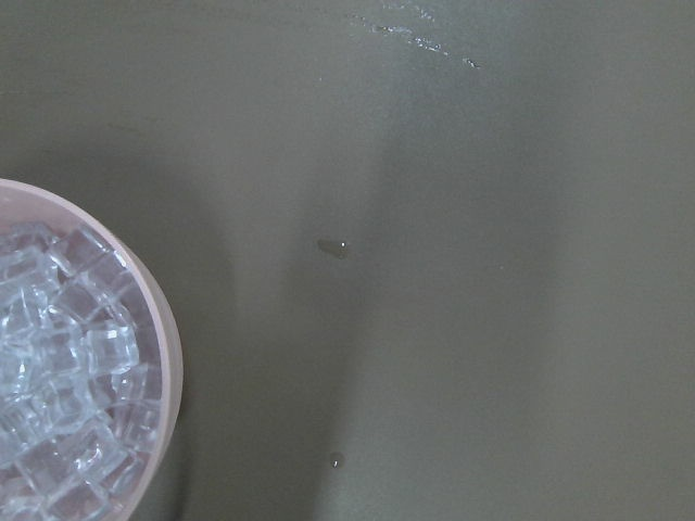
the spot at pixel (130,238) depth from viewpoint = 33.5 centimeters
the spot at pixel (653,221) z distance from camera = 32.5 centimeters
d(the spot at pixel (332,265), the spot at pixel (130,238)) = 13.6 centimeters
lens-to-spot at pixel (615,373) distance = 31.6 centimeters
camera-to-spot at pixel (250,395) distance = 32.1 centimeters
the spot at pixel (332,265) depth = 32.9 centimeters
